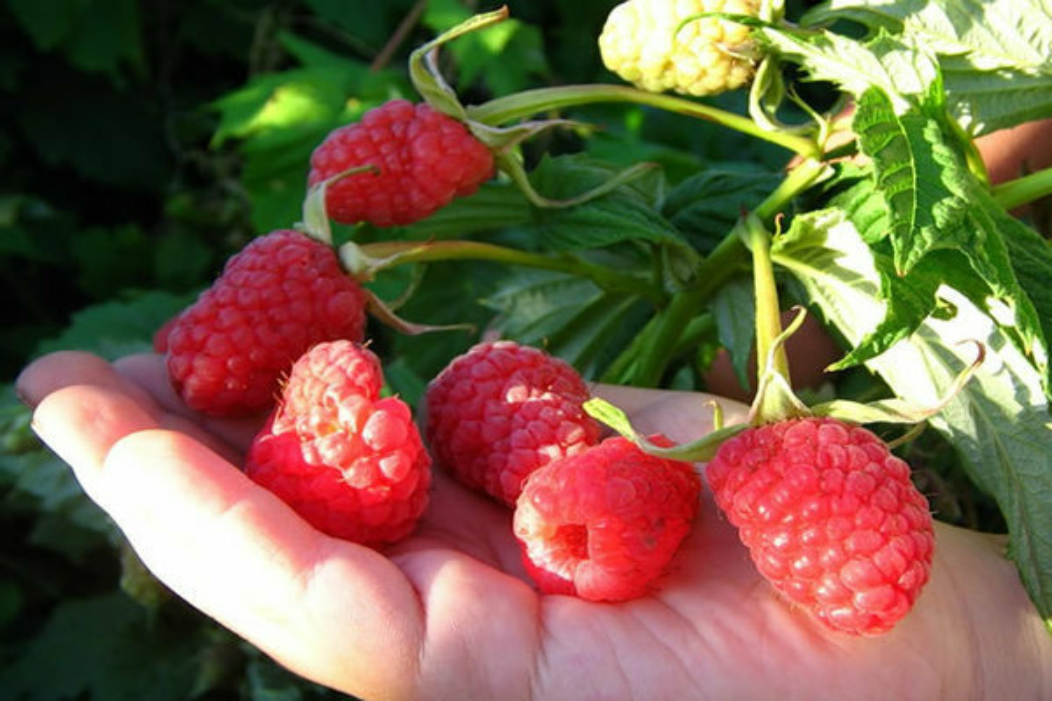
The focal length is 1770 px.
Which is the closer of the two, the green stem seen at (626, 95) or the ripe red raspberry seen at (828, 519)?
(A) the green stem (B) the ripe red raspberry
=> (B)
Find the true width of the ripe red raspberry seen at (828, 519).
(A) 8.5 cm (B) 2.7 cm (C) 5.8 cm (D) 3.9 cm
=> (B)
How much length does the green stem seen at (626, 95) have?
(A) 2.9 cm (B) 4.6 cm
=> (B)
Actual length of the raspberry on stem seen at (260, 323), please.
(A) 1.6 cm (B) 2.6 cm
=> (B)
